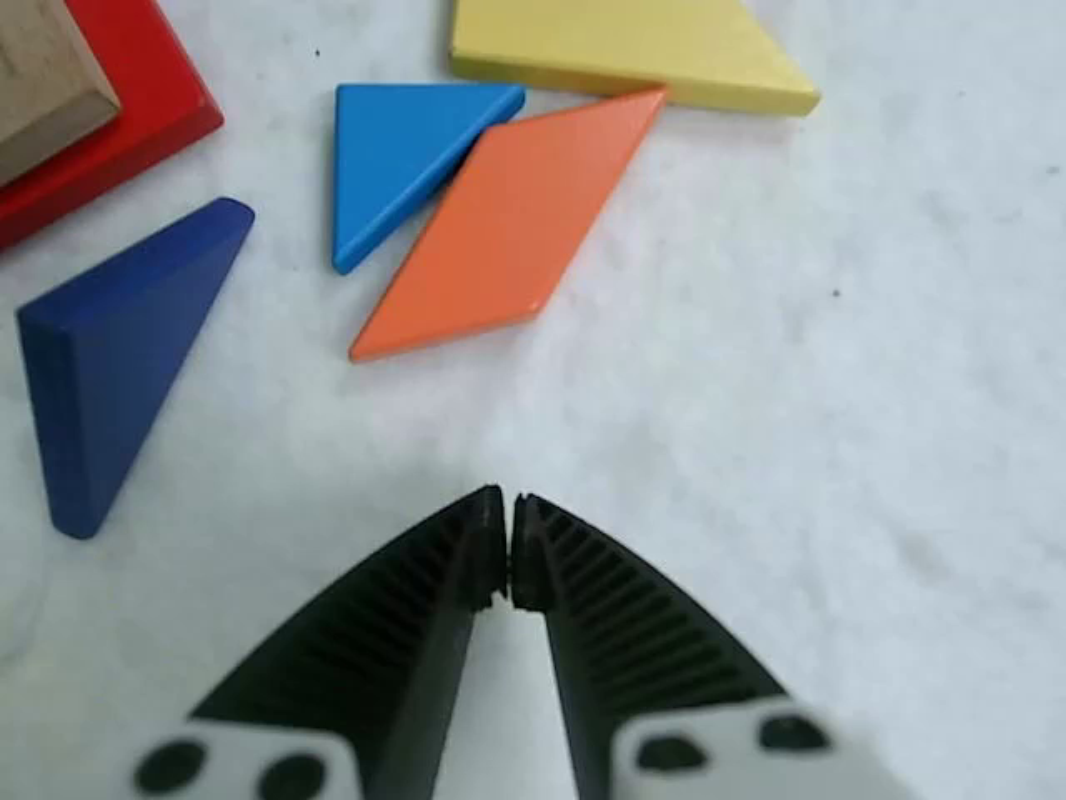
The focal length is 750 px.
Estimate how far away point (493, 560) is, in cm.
12.0
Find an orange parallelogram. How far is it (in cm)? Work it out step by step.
Position in the image: (508, 225)
Edge pixels: (449, 188), (570, 262)
Size in the image = √((570 − 449)² + (262 − 188)²) = 142 px
Real size ≈ 2.5 cm
Depth = focal length × real size ÷ size in the image = 750 × 2.5 ÷ 142 = 13.2 cm
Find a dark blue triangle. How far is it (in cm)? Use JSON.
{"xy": [117, 357], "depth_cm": 11.8}
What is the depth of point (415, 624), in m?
0.10
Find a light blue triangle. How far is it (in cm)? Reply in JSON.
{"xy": [393, 159], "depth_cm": 13.4}
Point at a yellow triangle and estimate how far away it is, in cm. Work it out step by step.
Position in the image: (623, 50)
Edge pixels: (450, 27), (793, 62)
Size in the image = √((793 − 450)² + (62 − 27)²) = 345 px
Real size ≈ 6.3 cm
Depth = focal length × real size ÷ size in the image = 750 × 6.3 ÷ 345 = 13.7 cm
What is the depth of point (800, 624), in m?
0.14
